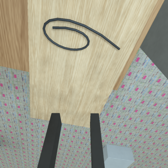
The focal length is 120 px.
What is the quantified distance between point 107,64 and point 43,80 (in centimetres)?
23.4

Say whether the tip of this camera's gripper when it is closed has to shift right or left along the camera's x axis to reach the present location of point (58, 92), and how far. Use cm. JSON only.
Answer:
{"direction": "left", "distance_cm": 9.0}

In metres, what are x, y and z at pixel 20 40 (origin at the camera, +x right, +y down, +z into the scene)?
(-0.187, -0.128, 0.367)

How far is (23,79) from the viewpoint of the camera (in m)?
1.61

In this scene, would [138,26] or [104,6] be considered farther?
[138,26]

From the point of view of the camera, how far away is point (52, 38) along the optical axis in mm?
361

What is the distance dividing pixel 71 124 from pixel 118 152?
2270 millimetres

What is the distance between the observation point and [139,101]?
1.78 metres

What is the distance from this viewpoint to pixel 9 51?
390 millimetres

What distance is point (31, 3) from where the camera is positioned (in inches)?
12.21

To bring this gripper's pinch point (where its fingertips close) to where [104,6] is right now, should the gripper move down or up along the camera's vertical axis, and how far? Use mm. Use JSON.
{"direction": "up", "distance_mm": 232}

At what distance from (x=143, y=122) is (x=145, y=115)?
19.3 centimetres

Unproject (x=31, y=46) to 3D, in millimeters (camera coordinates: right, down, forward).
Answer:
(-157, -113, 377)

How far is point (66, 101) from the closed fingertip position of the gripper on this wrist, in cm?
37.6

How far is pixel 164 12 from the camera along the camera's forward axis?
0.83 metres

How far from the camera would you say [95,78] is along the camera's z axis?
1.440 feet

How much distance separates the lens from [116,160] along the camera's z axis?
2371mm

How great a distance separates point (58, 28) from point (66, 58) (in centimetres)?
8.9

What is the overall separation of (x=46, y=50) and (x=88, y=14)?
0.527 ft

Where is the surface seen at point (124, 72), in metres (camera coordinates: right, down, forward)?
(0.136, -0.039, 0.422)

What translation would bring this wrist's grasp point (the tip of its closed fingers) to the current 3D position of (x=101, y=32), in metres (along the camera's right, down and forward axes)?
(0.059, -0.182, 0.202)

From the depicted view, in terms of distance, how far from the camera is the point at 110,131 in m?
2.25

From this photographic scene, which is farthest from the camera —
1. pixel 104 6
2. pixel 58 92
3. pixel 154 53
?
pixel 154 53

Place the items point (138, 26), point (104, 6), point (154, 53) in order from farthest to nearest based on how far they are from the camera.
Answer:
point (154, 53) > point (138, 26) > point (104, 6)

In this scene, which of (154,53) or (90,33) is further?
(154,53)

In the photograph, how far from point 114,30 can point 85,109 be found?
33.5cm
